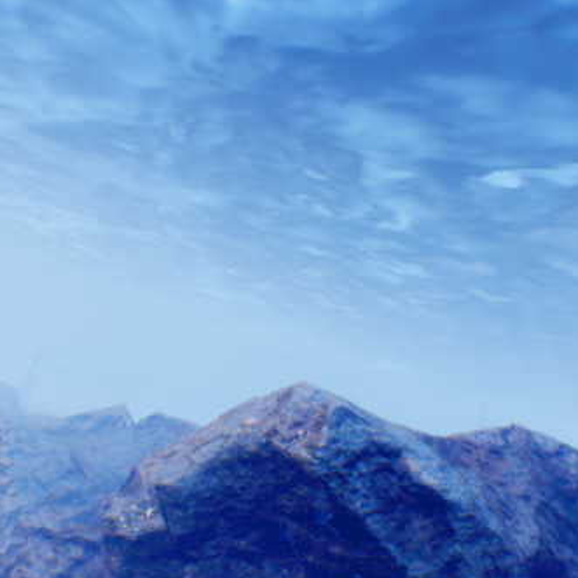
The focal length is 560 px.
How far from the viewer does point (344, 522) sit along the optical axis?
4.84 meters

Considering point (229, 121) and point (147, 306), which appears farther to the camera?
point (147, 306)

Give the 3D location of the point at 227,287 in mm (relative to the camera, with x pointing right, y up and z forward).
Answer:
(-4807, 174, 42526)

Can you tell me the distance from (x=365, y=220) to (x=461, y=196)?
186 inches

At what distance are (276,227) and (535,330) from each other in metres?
15.0

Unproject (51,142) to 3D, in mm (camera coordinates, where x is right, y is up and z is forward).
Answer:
(-9902, 6100, 22404)

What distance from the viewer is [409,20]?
10775 mm

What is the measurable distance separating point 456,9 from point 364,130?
16.5 feet

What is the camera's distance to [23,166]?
26.8m

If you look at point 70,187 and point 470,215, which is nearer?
point 470,215

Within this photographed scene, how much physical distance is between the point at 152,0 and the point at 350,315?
29.7 metres

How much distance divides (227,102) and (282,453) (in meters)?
12.5

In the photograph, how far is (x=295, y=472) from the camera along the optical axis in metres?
5.16

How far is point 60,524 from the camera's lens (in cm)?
761

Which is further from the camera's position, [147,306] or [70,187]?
[147,306]

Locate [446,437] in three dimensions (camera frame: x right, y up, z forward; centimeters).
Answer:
(176, -168, 652)

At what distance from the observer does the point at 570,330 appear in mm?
28382

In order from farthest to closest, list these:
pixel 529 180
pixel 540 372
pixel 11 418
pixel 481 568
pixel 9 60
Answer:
1. pixel 540 372
2. pixel 9 60
3. pixel 529 180
4. pixel 11 418
5. pixel 481 568

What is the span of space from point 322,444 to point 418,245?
18.7 metres

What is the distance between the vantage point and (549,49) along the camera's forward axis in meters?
10.6

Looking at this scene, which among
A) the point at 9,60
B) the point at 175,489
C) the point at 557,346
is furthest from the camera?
the point at 557,346

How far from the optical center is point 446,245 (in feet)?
71.3

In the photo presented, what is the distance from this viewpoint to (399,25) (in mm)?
10975
